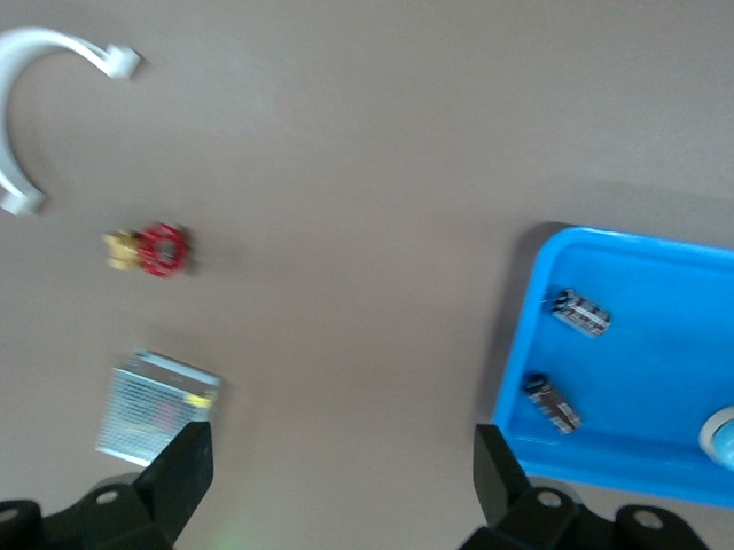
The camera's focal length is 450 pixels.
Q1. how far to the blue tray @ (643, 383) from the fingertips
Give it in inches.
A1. 16.6 in

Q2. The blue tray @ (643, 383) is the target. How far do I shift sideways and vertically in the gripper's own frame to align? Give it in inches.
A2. right: 11.6 in, then down: 2.8 in

